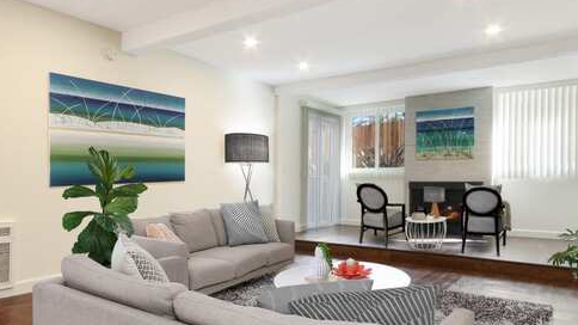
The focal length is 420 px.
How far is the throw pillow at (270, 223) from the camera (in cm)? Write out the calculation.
Endpoints: (265, 205), (275, 241)
Actual size ~ 41.3 cm
Apparent size = sqrt((275 - 265)**2 + (241 - 205)**2) = 37 px
Distance = focal length * actual size / apparent size = 420 * 41.3 / 37 = 468.8 cm
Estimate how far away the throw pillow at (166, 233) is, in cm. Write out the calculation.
Endpoints: (146, 235), (182, 241)
Actual size ~ 31.2 cm
Apparent size = sqrt((182 - 146)**2 + (241 - 235)**2) = 36 px
Distance = focal length * actual size / apparent size = 420 * 31.2 / 36 = 364.0 cm
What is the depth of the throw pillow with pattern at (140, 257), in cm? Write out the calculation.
Endpoints: (110, 258), (169, 279)
Actual size ~ 29.8 cm
Apparent size = sqrt((169 - 110)**2 + (279 - 258)**2) = 63 px
Distance = focal length * actual size / apparent size = 420 * 29.8 / 63 = 198.7 cm
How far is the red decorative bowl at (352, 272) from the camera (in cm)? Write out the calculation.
Endpoints: (332, 272), (371, 270)
Actual size ~ 29.0 cm
Apparent size = sqrt((371 - 332)**2 + (272 - 270)**2) = 39 px
Distance = focal length * actual size / apparent size = 420 * 29.0 / 39 = 312.3 cm
